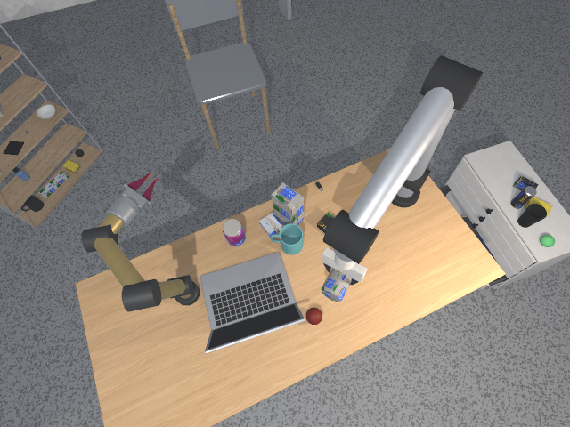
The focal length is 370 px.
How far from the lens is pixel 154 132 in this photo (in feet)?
8.802

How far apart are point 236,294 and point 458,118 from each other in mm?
2141

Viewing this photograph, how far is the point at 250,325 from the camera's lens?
3.870 ft

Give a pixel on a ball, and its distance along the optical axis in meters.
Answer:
(313, 316), 1.212 meters

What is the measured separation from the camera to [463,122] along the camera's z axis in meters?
2.588

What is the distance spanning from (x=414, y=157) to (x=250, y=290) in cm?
73.7

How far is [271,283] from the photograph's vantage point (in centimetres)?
131.4

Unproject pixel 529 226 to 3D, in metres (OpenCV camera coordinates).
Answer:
(1.159, 0.061, 1.739)

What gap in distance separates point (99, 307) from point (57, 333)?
39.90 inches

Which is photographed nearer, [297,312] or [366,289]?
[297,312]

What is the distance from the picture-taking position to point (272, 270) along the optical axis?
1.336 m

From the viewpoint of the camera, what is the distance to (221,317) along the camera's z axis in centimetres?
126.8

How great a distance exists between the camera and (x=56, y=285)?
218.5cm

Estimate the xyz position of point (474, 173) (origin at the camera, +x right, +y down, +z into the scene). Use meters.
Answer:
(0.979, -0.210, 1.896)

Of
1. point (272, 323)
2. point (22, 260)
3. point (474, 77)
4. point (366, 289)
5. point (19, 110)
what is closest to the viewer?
point (474, 77)

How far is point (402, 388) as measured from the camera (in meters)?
1.849

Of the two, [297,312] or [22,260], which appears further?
[22,260]

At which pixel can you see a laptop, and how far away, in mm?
(248, 301), 1289 mm

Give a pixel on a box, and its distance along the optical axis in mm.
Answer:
(271, 225), 1397 mm

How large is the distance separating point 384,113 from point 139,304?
2290mm
